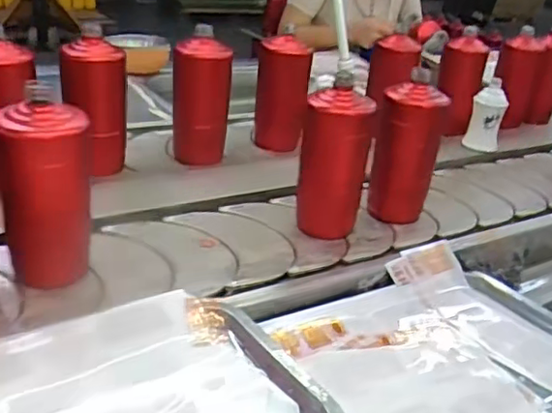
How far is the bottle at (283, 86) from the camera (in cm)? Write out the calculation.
Endpoints: (287, 34), (278, 152)
Real size ≈ 18.5 cm
Apparent size = √((287 - 278)² + (152 - 34)²) = 118 px
Focal length ≈ 620 px
Depth = focal length × real size / apparent size = 620 × 18.5 / 118 = 97.2 cm
